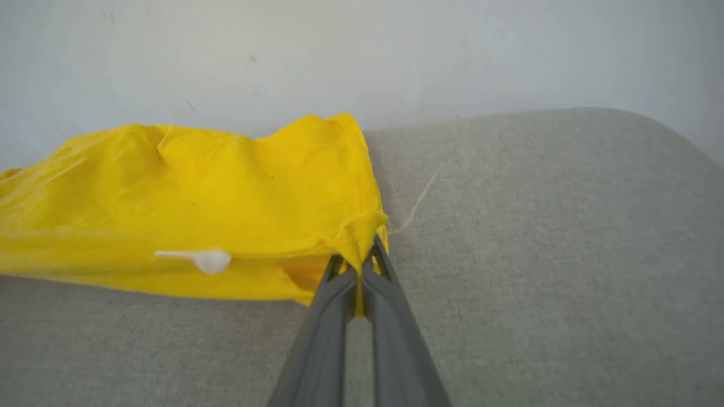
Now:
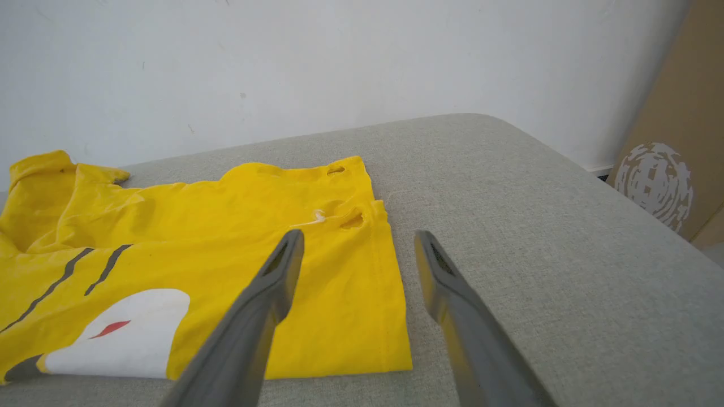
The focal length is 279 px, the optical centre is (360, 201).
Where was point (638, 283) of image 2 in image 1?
out of view
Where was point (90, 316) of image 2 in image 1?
out of view
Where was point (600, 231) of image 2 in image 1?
out of view
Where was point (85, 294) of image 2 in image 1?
out of view
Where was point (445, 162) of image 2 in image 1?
[608, 290]
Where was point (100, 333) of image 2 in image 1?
out of view
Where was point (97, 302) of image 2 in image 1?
out of view
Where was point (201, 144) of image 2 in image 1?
[207, 126]
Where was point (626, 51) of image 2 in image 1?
out of view
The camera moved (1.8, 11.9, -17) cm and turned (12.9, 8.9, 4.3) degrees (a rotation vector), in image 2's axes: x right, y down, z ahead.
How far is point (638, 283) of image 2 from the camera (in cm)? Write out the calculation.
Same point in image 1: out of view, so can't triangulate
Estimated depth ≈ 18.9 cm
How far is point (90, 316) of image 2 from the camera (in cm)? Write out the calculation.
Same point in image 1: out of view, so can't triangulate
Estimated depth ≈ 18.7 cm
